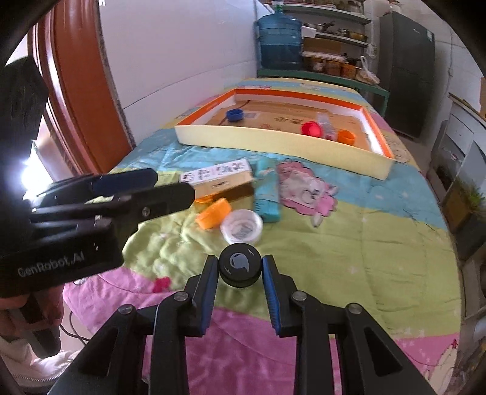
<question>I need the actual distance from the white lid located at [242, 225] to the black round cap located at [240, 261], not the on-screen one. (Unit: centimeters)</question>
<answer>3.6 centimeters</answer>
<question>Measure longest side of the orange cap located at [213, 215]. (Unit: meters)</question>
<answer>0.031 meters</answer>
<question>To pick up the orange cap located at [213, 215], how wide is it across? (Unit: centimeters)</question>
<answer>1.7 centimeters</answer>
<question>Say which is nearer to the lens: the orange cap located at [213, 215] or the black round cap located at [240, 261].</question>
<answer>the black round cap</answer>
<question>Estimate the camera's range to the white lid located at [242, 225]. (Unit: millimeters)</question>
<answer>147 millimeters</answer>
